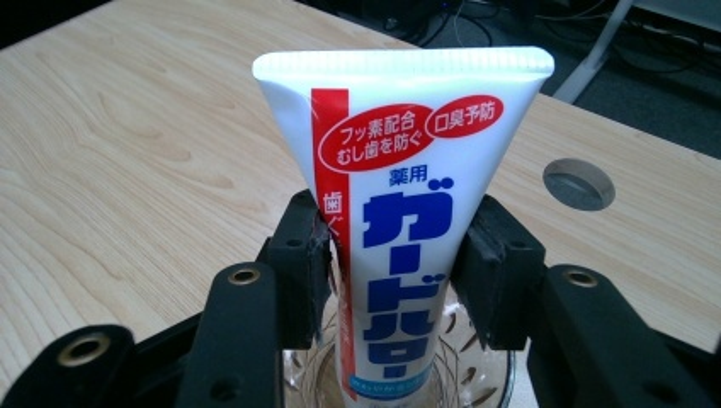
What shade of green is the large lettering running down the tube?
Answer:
It's not green; it's blue
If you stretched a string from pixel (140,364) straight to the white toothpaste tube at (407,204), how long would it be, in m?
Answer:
approx 0.057 m
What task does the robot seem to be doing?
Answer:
It seems to be putting a toothpaste tube into a clear container or taking it out.
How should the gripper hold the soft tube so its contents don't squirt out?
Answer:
Gently, without squeezing hard
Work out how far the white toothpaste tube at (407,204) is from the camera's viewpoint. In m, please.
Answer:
Looks like 0.078 m.
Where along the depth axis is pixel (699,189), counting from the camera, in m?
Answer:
About 0.264 m from the camera.
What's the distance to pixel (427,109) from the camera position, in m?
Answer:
About 0.067 m from the camera.
